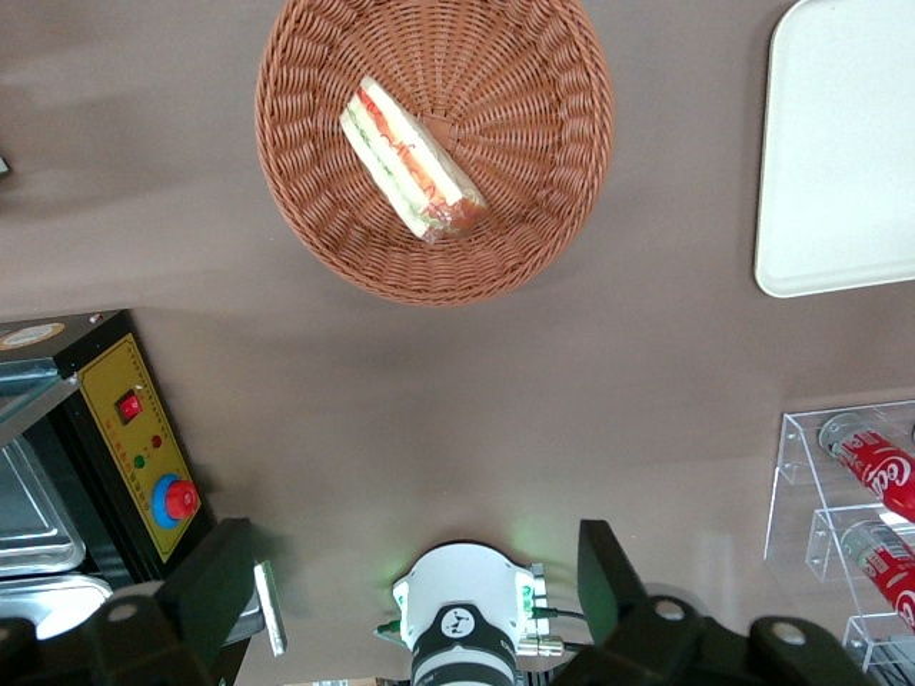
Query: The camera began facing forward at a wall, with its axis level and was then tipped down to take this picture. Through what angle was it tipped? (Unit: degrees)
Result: 65
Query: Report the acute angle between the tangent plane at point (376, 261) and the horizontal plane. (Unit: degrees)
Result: 59
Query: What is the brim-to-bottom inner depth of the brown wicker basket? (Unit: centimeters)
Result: 4.4
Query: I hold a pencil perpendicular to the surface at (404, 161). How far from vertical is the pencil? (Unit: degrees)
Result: 41
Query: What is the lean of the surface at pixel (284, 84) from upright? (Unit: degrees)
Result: 28
